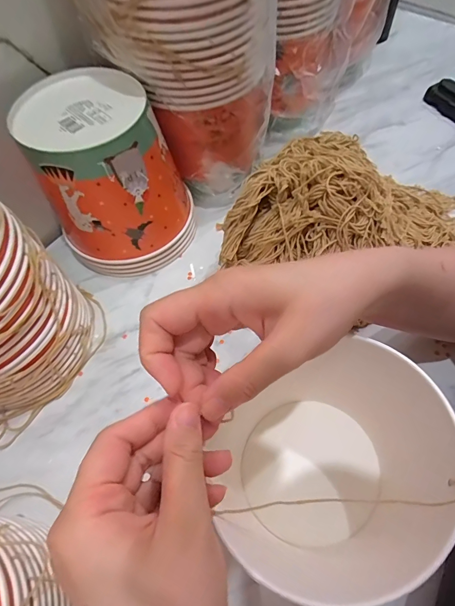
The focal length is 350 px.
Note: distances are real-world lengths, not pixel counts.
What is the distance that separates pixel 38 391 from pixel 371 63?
733mm

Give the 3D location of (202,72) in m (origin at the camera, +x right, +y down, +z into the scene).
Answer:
(-0.022, -0.220, 0.374)

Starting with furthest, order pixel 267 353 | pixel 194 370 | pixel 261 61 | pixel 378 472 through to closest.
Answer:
pixel 261 61 > pixel 378 472 > pixel 194 370 > pixel 267 353

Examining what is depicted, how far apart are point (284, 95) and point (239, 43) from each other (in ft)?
0.55

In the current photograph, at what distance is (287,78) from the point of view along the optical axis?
49.4 centimetres

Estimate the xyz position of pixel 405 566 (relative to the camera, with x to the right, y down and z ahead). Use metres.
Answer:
(0.110, 0.163, 0.191)

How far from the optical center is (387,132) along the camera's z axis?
551 mm

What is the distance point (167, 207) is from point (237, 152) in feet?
0.42

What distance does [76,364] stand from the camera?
39.6 cm

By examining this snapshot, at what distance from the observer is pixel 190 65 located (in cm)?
36.8

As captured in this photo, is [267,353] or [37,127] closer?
[267,353]

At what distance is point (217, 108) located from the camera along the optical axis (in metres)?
0.41

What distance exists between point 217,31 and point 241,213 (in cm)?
15.8

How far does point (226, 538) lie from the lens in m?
0.19

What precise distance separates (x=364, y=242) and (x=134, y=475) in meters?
0.29

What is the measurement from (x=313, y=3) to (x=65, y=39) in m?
0.28

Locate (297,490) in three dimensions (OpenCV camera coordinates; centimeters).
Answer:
(6.4, 17.3, 30.4)

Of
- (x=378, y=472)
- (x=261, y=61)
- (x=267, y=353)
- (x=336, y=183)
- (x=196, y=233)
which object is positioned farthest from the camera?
(x=196, y=233)

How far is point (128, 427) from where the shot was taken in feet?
0.60

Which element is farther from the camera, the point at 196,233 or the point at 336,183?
the point at 196,233

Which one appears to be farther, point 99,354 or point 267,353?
point 99,354

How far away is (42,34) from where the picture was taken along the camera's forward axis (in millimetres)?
406

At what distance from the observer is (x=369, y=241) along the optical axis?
1.157 feet
